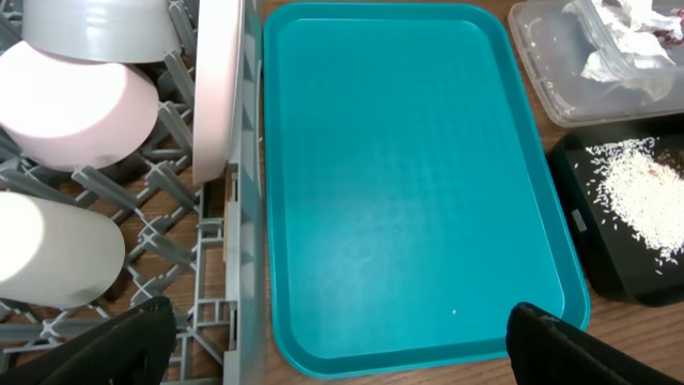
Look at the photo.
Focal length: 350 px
Q1. Distance from the jaw tips to the white cup @ column 62, row 247 along the approach axis? [cm] Tell me briefly.
A1. Something like 11.1 cm.

Q2. How far sideways must you move the gripper to be aligned with the white cup @ column 62, row 247? [cm] Tell me briefly.
A2. My estimate is 17.9 cm left.

